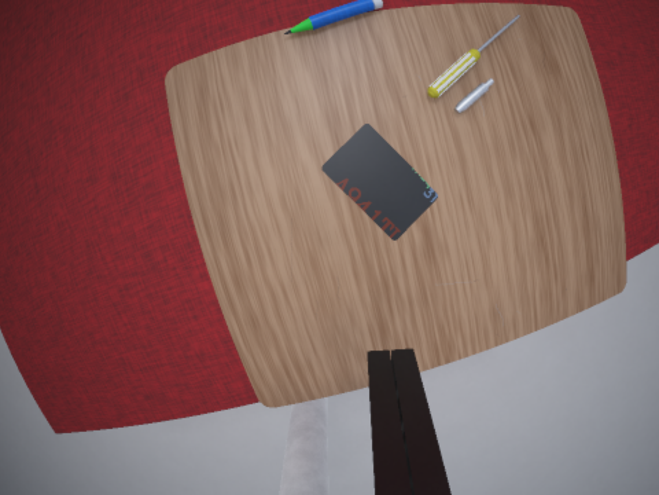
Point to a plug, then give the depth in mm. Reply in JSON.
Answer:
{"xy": [472, 96], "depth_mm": 250}

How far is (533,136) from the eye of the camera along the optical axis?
0.263m

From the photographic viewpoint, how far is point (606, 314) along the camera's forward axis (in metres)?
0.959

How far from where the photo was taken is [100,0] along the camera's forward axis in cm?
24.1

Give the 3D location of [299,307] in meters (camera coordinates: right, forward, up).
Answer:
(-0.026, 0.290, -0.051)

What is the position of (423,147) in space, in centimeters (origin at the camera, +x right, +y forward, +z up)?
(7.7, 26.7, 8.3)

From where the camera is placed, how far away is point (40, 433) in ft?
3.527

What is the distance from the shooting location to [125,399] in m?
0.310

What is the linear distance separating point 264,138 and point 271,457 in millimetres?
1144

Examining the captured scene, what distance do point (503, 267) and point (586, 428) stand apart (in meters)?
1.455

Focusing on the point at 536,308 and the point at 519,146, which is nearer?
the point at 519,146

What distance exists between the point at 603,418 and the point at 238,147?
68.13 inches

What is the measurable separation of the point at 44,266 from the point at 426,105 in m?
0.418

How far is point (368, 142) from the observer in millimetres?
266

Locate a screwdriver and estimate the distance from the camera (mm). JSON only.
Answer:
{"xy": [460, 66], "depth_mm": 244}

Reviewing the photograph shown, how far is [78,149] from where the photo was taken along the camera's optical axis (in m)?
0.267

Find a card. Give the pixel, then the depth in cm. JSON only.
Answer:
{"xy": [379, 182], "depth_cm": 27.1}

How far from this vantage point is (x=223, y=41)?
253 mm

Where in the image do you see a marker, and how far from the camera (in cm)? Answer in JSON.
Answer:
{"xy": [337, 14], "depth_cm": 23.8}
